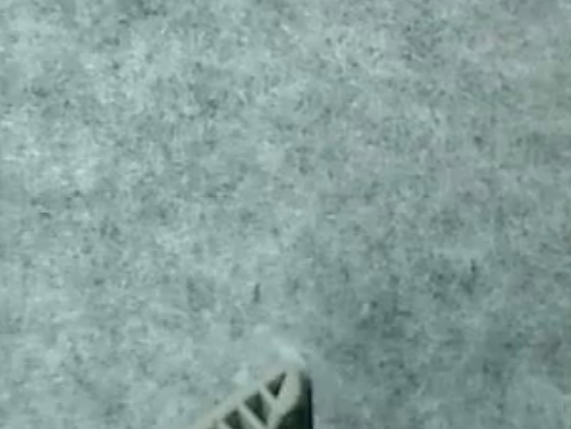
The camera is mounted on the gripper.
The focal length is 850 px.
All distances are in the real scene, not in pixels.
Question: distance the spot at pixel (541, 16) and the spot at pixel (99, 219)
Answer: 9.3 centimeters

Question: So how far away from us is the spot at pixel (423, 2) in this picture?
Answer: 16.9 centimeters

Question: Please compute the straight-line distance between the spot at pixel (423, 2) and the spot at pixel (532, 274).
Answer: 5.7 centimeters

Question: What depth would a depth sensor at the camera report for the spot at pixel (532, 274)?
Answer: 15.5 centimeters

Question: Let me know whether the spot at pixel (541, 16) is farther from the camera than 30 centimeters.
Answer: No

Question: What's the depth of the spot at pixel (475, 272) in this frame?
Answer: 15.8 centimeters

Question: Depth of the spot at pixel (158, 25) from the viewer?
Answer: 17.6 centimeters

